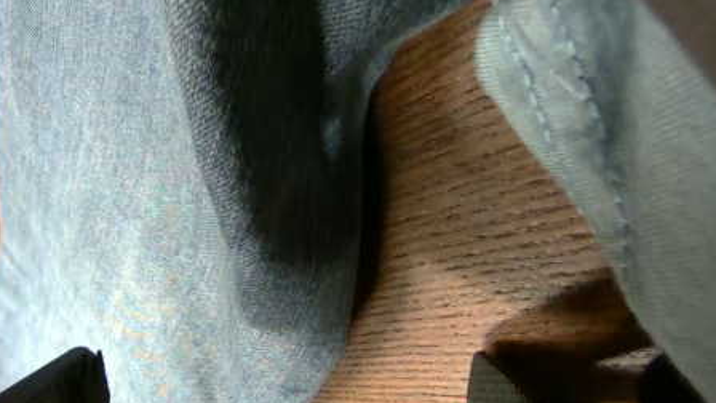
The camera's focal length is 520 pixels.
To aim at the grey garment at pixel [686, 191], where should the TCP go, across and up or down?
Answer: 47 mm to the right, 45 mm up
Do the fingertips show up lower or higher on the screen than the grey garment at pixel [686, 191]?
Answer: lower
